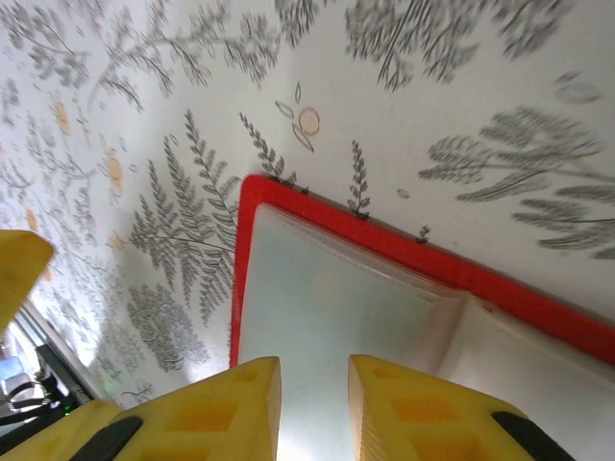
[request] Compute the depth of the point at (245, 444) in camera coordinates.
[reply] 56mm or so.
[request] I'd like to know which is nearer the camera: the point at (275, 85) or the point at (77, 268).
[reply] The point at (275, 85) is closer.
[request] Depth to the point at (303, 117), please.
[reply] It's about 106mm away.
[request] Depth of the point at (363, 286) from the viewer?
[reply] Its depth is about 96mm.
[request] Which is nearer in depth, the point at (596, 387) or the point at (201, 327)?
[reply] I'd say the point at (596, 387).
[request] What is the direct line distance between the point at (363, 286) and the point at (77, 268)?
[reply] Estimated: 239mm.
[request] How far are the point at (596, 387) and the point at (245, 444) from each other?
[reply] Looks like 66mm.
